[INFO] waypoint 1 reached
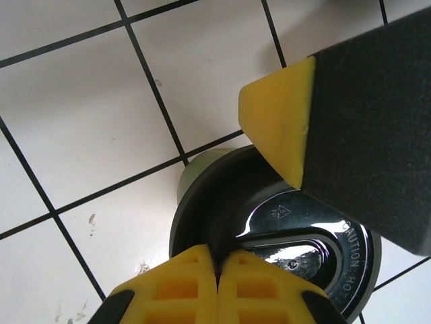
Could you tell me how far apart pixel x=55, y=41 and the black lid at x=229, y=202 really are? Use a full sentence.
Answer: As the crow flies, pixel x=55, y=41 to the black lid at x=229, y=202 is 16.3 cm.
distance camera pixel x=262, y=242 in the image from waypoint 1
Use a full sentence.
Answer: The z-distance from the camera to pixel x=262, y=242 in the image from waypoint 1 is 9.0 cm.
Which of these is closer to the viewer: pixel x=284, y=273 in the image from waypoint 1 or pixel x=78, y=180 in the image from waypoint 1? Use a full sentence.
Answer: Between pixel x=284, y=273 in the image from waypoint 1 and pixel x=78, y=180 in the image from waypoint 1, the one more in the foreground is pixel x=284, y=273 in the image from waypoint 1.
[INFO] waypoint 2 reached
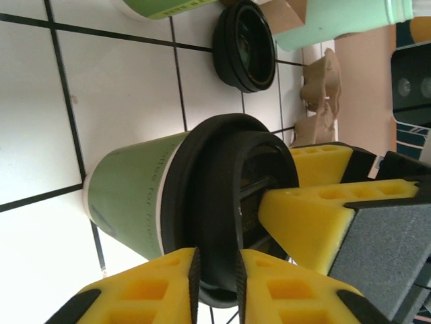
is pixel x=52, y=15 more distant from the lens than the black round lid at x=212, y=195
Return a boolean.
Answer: true
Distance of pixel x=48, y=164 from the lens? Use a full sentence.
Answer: By my estimate, pixel x=48, y=164 is 16.0 cm from the camera.
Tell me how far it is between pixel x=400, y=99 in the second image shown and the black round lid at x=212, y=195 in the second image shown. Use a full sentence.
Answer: The vector from pixel x=400, y=99 in the second image shown to the black round lid at x=212, y=195 in the second image shown has a length of 12.8 cm.
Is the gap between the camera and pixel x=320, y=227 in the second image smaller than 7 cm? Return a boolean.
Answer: false
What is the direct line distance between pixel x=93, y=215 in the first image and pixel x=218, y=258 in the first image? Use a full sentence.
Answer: Measured in 3D, the distance from pixel x=93, y=215 in the first image to pixel x=218, y=258 in the first image is 14.2 cm.
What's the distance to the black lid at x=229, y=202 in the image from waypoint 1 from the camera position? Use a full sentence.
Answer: Measured from the camera, the black lid at x=229, y=202 in the image from waypoint 1 is 8.9 cm away.
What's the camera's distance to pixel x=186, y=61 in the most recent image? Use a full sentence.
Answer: Pixel x=186, y=61 in the most recent image sits 24.5 cm from the camera.
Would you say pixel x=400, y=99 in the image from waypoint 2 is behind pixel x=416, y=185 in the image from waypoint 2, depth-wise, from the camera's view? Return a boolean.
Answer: true
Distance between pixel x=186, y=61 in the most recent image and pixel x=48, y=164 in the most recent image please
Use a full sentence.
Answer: From pixel x=186, y=61 in the most recent image to pixel x=48, y=164 in the most recent image it is 14.8 cm.
